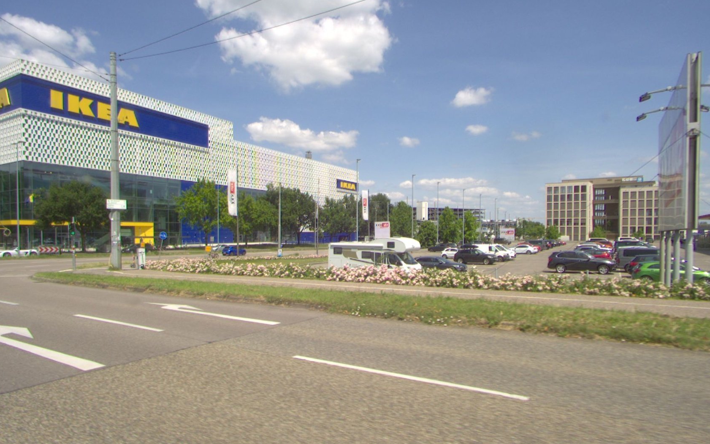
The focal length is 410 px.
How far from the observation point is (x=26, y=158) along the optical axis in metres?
71.4

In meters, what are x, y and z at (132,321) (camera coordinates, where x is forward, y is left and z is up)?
(7.80, 4.31, -1.85)

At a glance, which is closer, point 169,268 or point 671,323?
point 671,323

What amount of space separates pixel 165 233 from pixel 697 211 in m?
34.9

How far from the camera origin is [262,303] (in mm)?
10569

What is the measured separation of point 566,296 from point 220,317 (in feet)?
28.8

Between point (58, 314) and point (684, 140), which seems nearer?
point (58, 314)

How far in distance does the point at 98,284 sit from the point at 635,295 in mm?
17326

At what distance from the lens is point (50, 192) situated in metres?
63.7

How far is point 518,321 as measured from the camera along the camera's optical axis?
24.9 ft

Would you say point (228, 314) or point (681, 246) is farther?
point (681, 246)

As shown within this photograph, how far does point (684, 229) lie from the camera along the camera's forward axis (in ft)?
36.5

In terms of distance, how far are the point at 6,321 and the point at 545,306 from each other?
35.2 feet

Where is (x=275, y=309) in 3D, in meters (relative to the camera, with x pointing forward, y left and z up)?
(9.74, 1.91, -1.99)

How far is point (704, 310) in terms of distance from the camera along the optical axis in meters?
8.74

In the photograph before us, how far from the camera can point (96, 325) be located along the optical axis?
7.43 metres

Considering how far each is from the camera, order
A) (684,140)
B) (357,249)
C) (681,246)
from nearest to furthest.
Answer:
1. (684,140)
2. (681,246)
3. (357,249)

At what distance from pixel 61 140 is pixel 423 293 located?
287 ft

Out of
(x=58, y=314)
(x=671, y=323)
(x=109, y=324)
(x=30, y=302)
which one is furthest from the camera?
(x=30, y=302)

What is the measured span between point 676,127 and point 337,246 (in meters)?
21.5

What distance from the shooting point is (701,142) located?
419 inches

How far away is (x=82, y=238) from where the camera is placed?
213ft

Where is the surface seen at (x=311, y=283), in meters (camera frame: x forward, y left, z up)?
(14.21, 1.52, -2.05)
